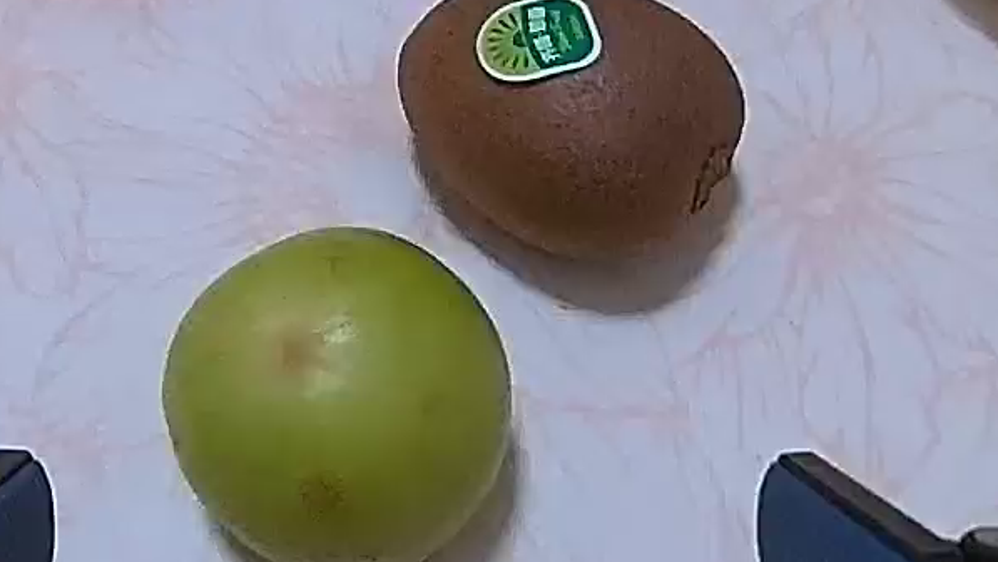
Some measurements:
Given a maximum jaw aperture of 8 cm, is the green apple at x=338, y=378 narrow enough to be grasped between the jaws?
yes
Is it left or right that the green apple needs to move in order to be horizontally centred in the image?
right
